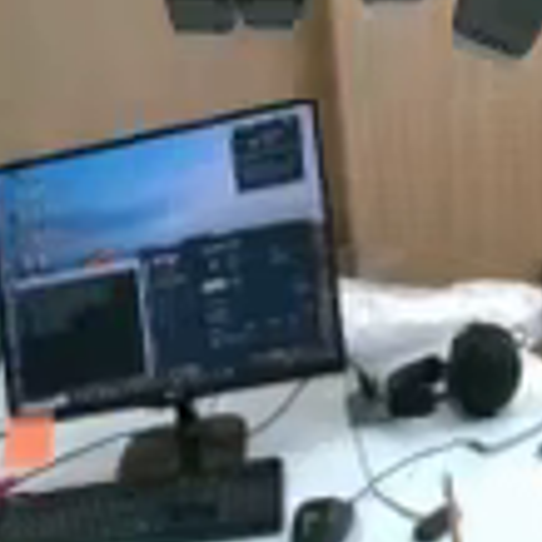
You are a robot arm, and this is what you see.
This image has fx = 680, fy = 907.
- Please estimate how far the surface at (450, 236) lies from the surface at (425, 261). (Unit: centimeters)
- Roughly 11.8 centimeters.
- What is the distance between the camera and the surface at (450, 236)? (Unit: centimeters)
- Close to 257.8 centimeters.
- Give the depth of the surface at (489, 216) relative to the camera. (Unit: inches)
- It's roughly 102.7 inches from the lens.
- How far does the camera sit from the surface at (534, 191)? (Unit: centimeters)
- Looks like 264.0 centimeters.
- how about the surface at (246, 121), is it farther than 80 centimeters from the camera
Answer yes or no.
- Yes
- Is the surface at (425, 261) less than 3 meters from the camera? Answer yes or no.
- Yes
